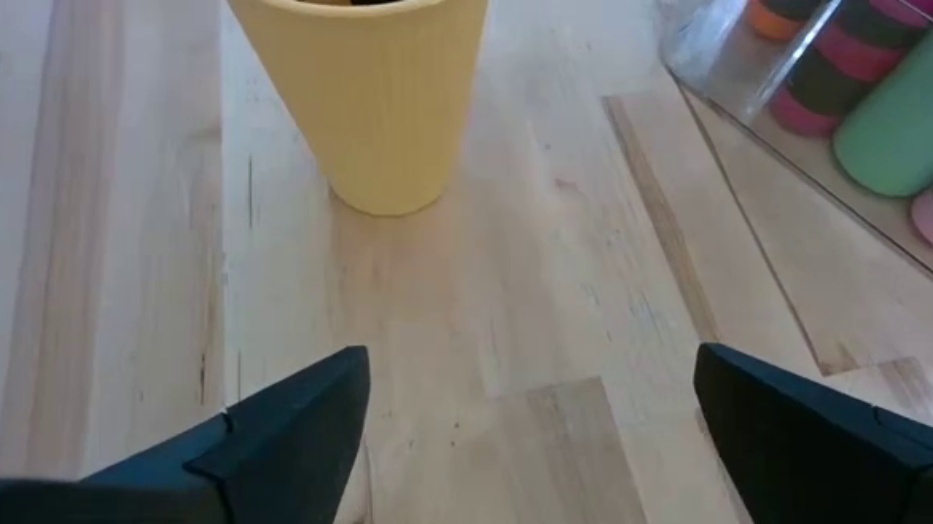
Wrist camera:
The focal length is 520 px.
Input: To drag a cursor across this photo from the bottle at pixel (876,29) to the yellow cup at pixel (370,64), which way would you move the mouse, left or right?
Output: left
Input: If this image had been mistakenly mirrored left-to-right, on which side of the yellow cup at pixel (370,64) would the bottle at pixel (876,29) appear, right or left?
Output: left
